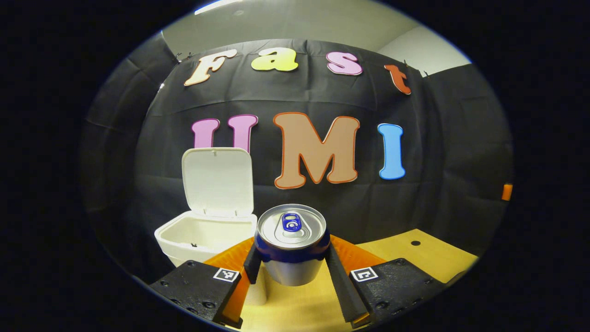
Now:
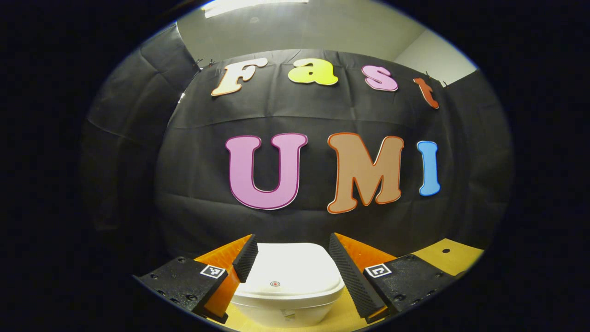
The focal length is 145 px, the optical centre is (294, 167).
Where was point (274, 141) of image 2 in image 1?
[229, 122]
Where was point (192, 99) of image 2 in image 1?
[169, 89]
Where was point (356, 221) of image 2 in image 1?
[308, 199]
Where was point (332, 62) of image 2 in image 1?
[297, 49]
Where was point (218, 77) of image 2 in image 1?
[192, 69]
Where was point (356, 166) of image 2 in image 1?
[303, 143]
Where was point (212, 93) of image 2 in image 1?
[184, 83]
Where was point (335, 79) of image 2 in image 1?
[295, 65]
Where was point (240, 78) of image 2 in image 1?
[210, 69]
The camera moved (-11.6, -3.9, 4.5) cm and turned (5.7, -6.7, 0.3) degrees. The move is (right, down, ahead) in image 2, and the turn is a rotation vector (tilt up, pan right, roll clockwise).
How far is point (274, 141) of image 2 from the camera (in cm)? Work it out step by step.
Same point in image 1: (229, 122)
Lens distortion: too large to triangulate
Depth by eye: about 48.9 cm
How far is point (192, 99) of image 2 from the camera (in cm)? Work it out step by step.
Same point in image 1: (169, 89)
Lens distortion: too large to triangulate
Depth by eye: about 56.0 cm
